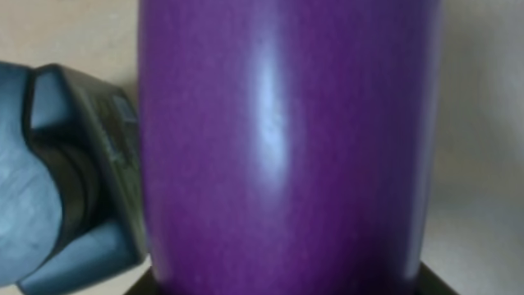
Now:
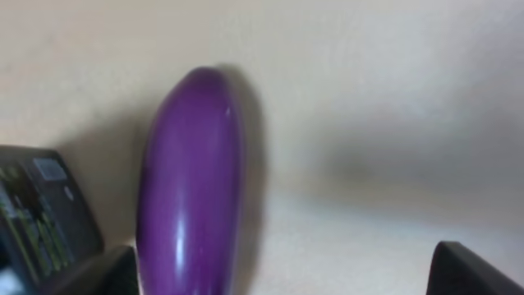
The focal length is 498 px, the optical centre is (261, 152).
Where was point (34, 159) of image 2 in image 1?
[114, 97]
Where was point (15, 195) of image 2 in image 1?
[110, 135]
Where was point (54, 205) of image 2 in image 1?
[136, 150]
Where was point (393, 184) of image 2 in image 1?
[480, 162]
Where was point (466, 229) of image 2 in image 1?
out of view
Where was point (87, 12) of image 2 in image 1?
out of view
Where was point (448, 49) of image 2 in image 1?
out of view
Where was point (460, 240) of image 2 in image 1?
out of view
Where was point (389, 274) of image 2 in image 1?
[462, 256]
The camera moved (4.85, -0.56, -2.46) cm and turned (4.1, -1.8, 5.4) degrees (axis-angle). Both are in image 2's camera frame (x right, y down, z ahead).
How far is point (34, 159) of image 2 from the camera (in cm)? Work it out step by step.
In image 1: (114, 97)
Lens distortion: small
With the camera's turn undone = (114, 97) rotated by (-4.1, 1.8, -5.4) degrees = (129, 146)
Disparity in x = 129 − 34 = 95 px
Pixels from centre = 129 − 261 = -132 px
Depth = (focal length × move right − pixels from centre × move ahead) / disparity = (498 × 4.85 − (-132) × (-2.46)) / 95 = (2415.3 − 324.72) / 95 = 2090.58 / 95 = 22.0 cm
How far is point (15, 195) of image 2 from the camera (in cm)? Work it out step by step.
In image 1: (110, 135)
Lens distortion: small
With the camera's turn undone = (110, 135) rotated by (-4.1, 1.8, -5.4) degrees = (128, 184)
Disparity in x = 128 − 15 = 113 px
Pixels from centre = 128 − 261 = -133 px
Depth = (focal length × move right − pixels from centre × move ahead) / disparity = (498 × 4.85 − (-133) × (-2.46)) / 113 = (2415.3 − 327.18) / 113 = 2088.12 / 113 = 18.5 cm
